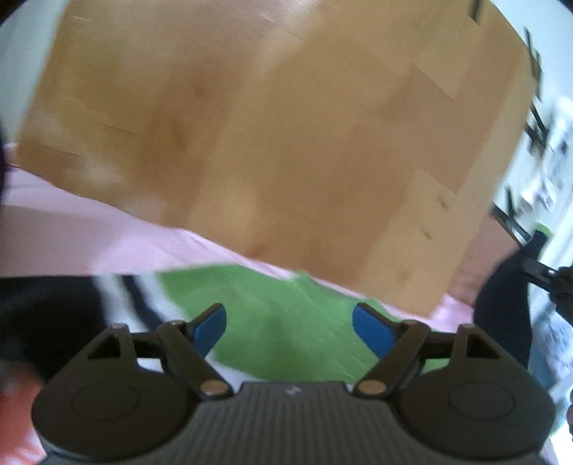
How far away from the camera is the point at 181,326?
0.323ft

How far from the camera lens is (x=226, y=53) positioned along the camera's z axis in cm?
24.2

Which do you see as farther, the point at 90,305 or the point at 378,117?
the point at 378,117

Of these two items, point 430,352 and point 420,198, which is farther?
point 420,198

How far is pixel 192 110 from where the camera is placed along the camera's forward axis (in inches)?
10.80

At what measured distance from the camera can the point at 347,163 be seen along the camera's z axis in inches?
12.92

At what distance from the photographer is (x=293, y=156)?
0.319 meters

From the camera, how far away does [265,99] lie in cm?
27.8

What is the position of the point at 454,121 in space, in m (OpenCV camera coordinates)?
(0.236, -0.186, 0.305)

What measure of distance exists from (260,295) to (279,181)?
0.145 m

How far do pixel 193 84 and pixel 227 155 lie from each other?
10.2 centimetres

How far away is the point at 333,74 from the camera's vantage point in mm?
267

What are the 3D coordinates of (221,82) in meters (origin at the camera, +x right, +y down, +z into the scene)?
(-0.082, -0.195, 0.261)

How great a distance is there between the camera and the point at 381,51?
252 millimetres

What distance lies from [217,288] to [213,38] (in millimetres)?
286

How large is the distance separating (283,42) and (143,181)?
24.8 cm

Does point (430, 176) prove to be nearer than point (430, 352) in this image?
No
